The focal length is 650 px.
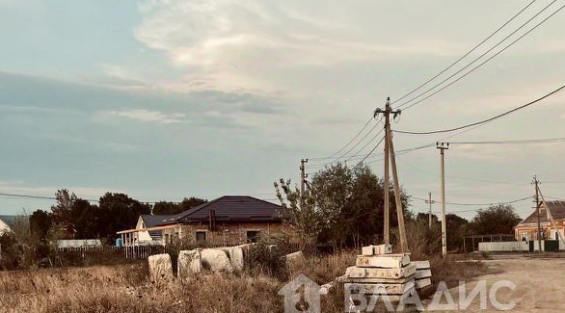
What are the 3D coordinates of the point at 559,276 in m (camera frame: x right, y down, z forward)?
(9.18, 4.02, 20.33)

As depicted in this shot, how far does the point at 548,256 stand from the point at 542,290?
84.6 ft

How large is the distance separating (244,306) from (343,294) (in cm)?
381

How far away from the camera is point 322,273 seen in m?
18.2

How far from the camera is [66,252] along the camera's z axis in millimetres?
35928

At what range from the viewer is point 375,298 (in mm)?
14251

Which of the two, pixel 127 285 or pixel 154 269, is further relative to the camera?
pixel 154 269

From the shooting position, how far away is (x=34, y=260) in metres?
25.4

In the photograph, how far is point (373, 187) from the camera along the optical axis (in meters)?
42.5

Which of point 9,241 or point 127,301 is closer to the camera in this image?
point 127,301

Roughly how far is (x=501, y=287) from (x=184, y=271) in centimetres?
857

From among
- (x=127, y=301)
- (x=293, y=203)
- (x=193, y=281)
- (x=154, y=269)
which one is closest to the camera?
(x=127, y=301)

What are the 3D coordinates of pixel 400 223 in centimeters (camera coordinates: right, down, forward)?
(456, 262, 2467)

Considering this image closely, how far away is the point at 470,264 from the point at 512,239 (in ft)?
170

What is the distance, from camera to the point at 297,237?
27.9 metres

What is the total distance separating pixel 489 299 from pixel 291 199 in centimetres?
1487

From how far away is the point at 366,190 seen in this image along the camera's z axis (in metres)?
42.0

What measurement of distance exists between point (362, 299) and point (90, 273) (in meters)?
7.05

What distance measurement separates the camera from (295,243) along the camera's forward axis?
90.1 feet

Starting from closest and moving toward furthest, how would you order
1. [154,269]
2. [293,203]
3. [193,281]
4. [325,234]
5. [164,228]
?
1. [193,281]
2. [154,269]
3. [293,203]
4. [325,234]
5. [164,228]

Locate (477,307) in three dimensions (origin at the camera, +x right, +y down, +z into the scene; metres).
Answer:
(4.18, 3.27, 13.40)

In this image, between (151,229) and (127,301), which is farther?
(151,229)

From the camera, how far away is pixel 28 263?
24.3 m
